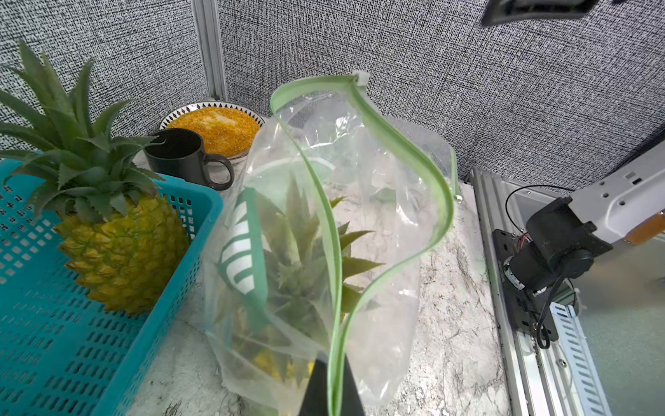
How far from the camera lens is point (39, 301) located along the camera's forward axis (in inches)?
11.66

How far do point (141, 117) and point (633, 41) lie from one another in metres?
0.93

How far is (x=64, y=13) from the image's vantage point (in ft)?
1.23

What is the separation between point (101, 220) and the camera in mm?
220

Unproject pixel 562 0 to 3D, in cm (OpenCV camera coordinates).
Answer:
(10.4, -8.8, 12.3)

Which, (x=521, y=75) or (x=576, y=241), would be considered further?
(x=521, y=75)

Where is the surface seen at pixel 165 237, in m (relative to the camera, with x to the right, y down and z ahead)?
(-0.176, 0.030, 0.269)

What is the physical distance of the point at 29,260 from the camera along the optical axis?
31.1 cm

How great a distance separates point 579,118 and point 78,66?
3.085 ft

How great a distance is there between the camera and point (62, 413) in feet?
0.79

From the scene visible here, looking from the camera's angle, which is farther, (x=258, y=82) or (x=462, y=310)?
(x=258, y=82)

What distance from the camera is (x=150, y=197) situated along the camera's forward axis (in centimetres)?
25.0

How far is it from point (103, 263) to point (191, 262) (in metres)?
0.07

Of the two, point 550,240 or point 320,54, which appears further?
point 320,54

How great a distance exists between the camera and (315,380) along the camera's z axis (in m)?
0.08

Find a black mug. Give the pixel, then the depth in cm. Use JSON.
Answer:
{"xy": [183, 160], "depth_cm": 36.9}

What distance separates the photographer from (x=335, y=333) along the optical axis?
0.08 meters
